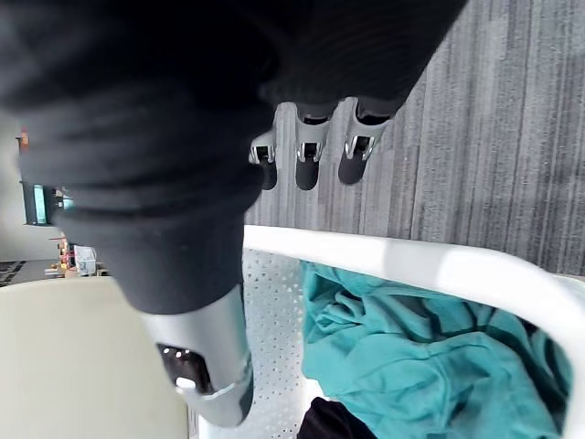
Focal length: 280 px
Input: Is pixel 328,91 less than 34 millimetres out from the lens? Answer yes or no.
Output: no
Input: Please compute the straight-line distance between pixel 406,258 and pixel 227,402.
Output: 94 millimetres
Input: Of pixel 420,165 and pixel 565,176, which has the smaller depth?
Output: pixel 565,176
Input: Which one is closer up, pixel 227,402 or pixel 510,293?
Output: pixel 227,402
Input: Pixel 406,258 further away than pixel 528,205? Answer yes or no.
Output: no
